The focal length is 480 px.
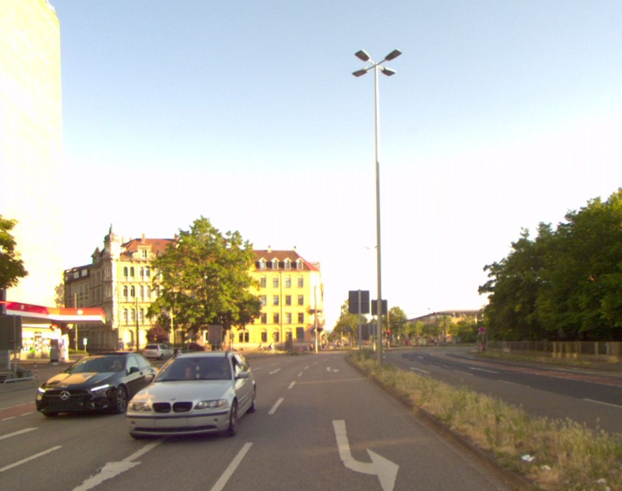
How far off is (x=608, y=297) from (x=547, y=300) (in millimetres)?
5346

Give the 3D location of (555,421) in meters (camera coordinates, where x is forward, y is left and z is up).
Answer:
(8.99, -4.81, -3.44)

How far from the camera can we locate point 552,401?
11.9 meters

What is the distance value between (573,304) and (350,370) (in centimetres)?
1610

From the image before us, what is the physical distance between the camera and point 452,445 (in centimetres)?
659

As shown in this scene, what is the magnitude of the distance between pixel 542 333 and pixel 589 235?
44.3 ft

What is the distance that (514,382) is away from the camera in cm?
1697

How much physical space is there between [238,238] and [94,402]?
49677 mm

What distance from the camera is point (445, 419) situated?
784 cm

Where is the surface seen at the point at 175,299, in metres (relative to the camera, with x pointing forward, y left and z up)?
(62.12, 17.53, -7.19)

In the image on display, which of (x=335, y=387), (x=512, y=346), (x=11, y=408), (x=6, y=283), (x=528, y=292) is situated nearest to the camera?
(x=11, y=408)

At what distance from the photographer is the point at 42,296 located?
55.3 metres

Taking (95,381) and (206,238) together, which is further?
(206,238)

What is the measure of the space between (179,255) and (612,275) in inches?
1857

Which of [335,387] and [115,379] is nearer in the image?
[115,379]

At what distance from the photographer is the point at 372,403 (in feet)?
39.0

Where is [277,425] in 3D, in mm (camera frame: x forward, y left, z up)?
(9097, 671, -3580)

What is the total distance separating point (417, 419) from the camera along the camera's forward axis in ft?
30.2

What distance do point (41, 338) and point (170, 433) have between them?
182 feet

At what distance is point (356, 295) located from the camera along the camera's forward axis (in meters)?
55.7

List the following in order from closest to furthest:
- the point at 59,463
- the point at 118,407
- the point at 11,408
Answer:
the point at 59,463, the point at 118,407, the point at 11,408

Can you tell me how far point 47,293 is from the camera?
56.2 m

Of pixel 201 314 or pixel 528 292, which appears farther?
pixel 201 314
